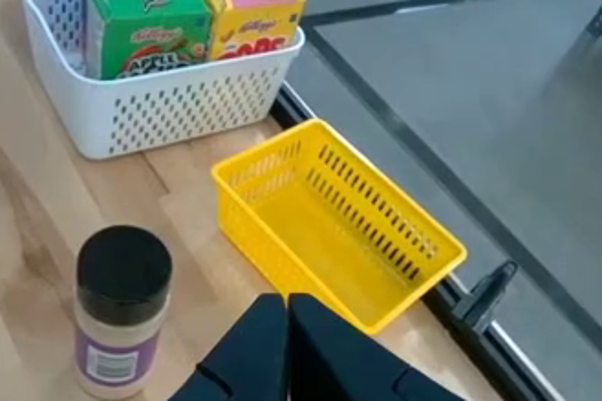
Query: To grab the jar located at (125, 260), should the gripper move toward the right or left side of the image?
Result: left
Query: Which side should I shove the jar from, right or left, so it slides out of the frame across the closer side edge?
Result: right
